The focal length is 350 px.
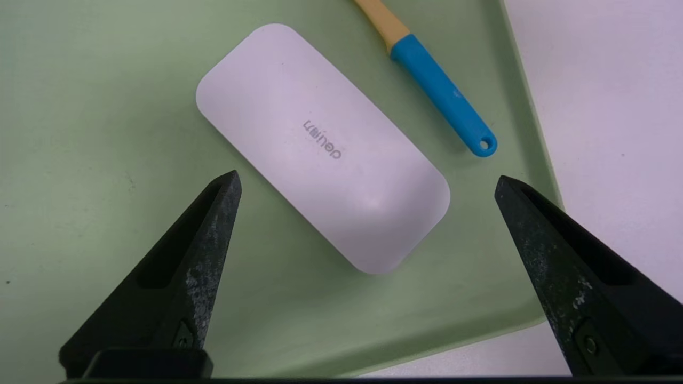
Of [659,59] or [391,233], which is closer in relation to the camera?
[391,233]

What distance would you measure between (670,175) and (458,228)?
13.3 cm

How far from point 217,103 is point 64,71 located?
3.94 inches

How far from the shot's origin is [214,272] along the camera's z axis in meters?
0.095

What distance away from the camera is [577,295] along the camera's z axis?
0.262 ft

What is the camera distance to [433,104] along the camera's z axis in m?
0.182

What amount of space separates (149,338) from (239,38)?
0.175 meters

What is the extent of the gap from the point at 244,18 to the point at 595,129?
21.5cm

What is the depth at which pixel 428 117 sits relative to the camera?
0.639 feet

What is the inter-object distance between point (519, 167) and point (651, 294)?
13.4cm

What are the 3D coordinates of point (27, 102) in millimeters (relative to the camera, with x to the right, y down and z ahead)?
(-170, -50, 185)

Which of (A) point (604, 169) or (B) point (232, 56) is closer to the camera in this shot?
(B) point (232, 56)

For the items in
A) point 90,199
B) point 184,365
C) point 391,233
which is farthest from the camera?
point 90,199

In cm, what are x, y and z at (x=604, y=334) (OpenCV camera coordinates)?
(5.5, 2.9, 7.2)

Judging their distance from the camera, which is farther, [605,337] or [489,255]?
[489,255]

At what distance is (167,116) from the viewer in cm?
18.8

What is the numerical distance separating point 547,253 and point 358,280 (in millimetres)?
109

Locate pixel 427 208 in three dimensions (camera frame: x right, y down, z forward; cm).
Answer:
(4.1, 0.7, 16.5)

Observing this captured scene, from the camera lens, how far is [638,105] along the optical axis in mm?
204

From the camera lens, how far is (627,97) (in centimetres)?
20.4

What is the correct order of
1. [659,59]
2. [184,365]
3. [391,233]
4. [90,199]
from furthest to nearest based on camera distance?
[659,59], [90,199], [391,233], [184,365]

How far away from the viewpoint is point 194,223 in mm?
94

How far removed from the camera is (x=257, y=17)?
0.640 ft
